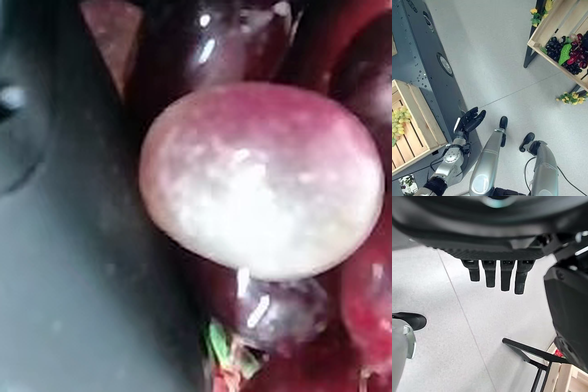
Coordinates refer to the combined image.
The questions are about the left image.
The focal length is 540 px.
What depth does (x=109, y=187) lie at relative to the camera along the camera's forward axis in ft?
0.218

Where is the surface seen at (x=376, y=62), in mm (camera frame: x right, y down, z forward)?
(24, -18, 75)

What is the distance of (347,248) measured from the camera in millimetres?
69

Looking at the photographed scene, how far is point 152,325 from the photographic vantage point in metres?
0.078

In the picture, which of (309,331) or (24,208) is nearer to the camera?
(24,208)

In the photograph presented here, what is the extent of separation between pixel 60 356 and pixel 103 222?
0.81 inches

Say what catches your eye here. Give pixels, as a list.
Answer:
- red grapes (260,176)

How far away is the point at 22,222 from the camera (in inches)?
2.32

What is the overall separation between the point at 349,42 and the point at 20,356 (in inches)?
2.48

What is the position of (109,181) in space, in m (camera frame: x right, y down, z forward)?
(-0.011, -0.002, 0.066)

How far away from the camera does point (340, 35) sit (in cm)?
8.0

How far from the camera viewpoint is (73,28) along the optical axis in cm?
6.2

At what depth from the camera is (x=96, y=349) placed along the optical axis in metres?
0.074

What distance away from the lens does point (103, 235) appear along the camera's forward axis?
6.7 centimetres

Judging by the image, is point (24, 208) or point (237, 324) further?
point (237, 324)

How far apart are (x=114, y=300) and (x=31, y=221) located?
1.8cm

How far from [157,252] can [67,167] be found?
22mm
